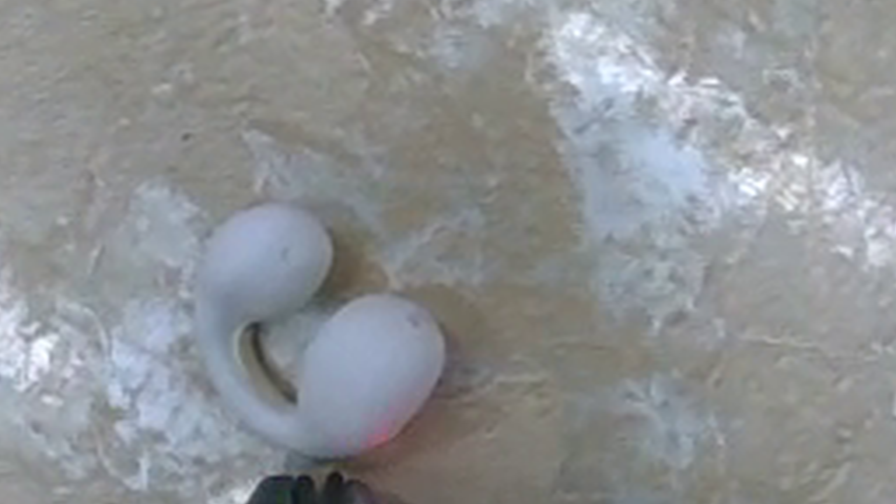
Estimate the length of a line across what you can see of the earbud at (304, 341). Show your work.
Real size ≈ 2.8 cm
Edge pixels: (204, 256), (404, 426)
Size in the image = √((404 − 204)² + (426 − 256)²) = 262 px
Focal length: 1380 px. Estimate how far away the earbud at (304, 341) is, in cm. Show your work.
Distance = focal length × real size / size in the image = 1380 × 2.8 / 262 = 14.7 cm
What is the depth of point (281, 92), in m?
0.149
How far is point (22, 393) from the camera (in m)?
0.156
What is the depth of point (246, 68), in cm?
14.9
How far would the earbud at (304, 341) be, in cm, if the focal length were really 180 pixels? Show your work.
Distance = focal length × real size / size in the image = 180 × 2.8 / 262 = 1.9 cm
